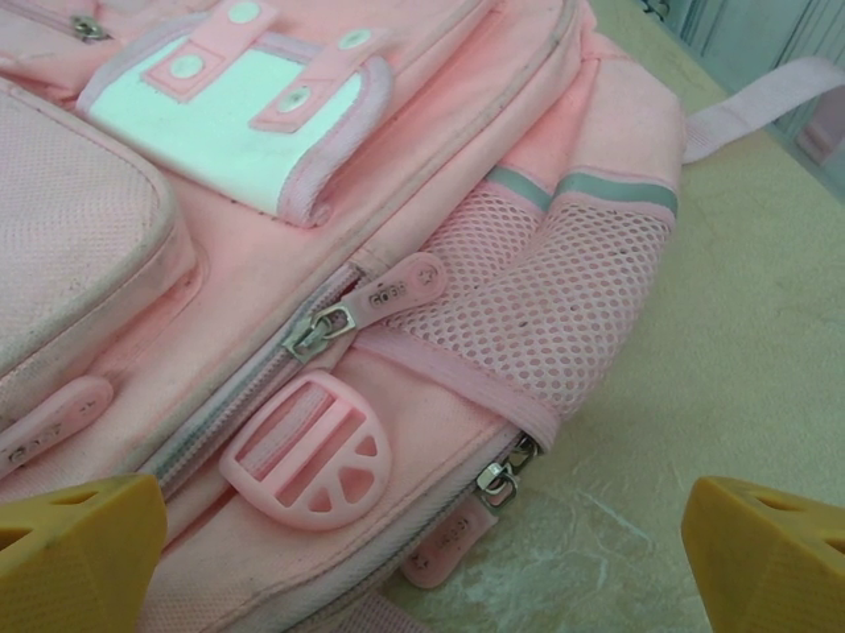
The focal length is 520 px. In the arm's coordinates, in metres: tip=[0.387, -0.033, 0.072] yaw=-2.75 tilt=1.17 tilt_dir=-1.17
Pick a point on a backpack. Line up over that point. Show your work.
Backpack: pixel (396, 224)
Spot straight below the gripper: (435, 583)
Gap right in the picture: about -0.010 m
Gap up in the picture: about 0.085 m
Picture right, in the arm's axes = (cos(yaw), sin(yaw)) = (cos(-2.75), sin(-2.75)) = (-0.924, -0.382)
Picture up, in the arm's axes = (-sin(yaw), cos(yaw)) = (0.382, -0.924)
Move = gap right * picture right + gap up * picture up = -0.010 * (-0.924, -0.382) + 0.085 * (0.382, -0.924) = (0.042, -0.075) m
New position = tip + move = (0.387, -0.033) + (0.042, -0.075) = (0.429, -0.108) m
Distance to move = sqrt(0.042^2 + (-0.075)^2) = 0.086 m
Lined up before the move (within 0.02 m)? 0.086 >= 0.02, so no
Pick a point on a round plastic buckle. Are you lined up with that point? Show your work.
Round plastic buckle: pixel (306, 449)
Spot straight below the gripper: (435, 583)
Gap right in the picture: about -0.029 m
Gap up in the picture: about 0.019 m
Picture right, in the arm's axes = (cos(yaw), sin(yaw)) = (cos(-2.75), sin(-2.75)) = (-0.924, -0.382)
Picture up, in the arm's axes = (-sin(yaw), cos(yaw)) = (0.382, -0.924)
Move = gap right * picture right + gap up * picture up = -0.029 * (-0.924, -0.382) + 0.019 * (0.382, -0.924) = (0.034, -0.006) m
New position = tip + move = (0.387, -0.033) + (0.034, -0.006) = (0.421, -0.039) m
Distance to move = sqrt(0.034^2 + (-0.006)^2) = 0.035 m
Lined up (within 0.02 m)? 0.035 >= 0.02, so no
